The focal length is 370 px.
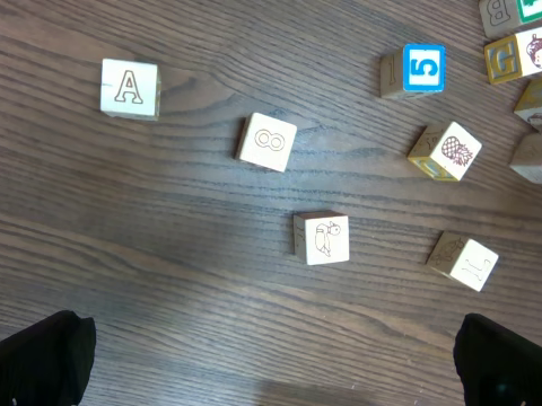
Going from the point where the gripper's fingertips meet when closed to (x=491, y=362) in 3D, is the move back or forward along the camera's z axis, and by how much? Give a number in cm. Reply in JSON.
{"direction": "back", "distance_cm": 1.8}

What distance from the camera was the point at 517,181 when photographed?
303 mm

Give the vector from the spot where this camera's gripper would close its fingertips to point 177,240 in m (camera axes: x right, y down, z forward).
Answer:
(-0.061, -0.008, 0.155)

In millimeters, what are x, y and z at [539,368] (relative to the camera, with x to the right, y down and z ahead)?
(48, 30, 67)

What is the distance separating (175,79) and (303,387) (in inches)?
9.57

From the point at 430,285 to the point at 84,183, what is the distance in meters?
0.268

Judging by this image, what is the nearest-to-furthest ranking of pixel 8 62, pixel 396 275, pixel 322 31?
pixel 8 62 < pixel 322 31 < pixel 396 275

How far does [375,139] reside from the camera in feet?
0.897

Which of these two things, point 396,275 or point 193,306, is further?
point 396,275

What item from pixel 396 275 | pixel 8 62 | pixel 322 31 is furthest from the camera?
pixel 396 275

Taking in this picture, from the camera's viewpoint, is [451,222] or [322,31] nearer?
[322,31]

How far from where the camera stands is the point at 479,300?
12.05 inches

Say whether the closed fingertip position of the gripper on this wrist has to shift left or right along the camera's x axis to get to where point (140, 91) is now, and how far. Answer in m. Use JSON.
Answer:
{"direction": "left", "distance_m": 0.072}

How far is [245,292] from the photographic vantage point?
10.38 inches

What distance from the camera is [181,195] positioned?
0.248m

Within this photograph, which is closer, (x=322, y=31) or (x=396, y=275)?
(x=322, y=31)

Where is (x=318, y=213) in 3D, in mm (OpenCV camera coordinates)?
(33, 8, 259)

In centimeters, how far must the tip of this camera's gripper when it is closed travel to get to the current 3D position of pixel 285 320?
18.5

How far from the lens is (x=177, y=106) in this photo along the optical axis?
242 millimetres

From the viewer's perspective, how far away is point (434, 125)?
0.270 m

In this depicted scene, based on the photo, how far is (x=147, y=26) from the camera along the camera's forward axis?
0.767 feet

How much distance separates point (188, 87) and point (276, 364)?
0.209 metres

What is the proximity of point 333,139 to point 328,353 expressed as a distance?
0.163 metres

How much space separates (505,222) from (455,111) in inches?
4.04

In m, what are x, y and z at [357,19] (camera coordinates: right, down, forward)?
(0.061, -0.131, 0.262)

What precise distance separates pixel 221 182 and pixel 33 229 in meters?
0.125

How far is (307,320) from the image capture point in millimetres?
276
